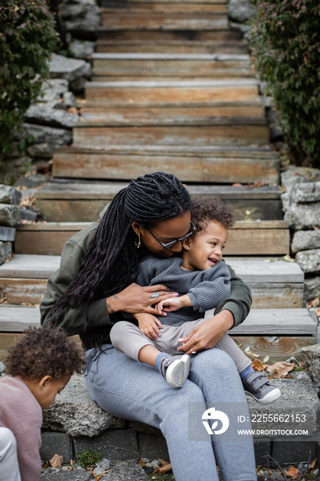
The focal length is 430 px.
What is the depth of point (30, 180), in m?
4.45
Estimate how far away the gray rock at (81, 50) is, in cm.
593.0
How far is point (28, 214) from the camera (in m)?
3.63
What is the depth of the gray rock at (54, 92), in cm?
510.2
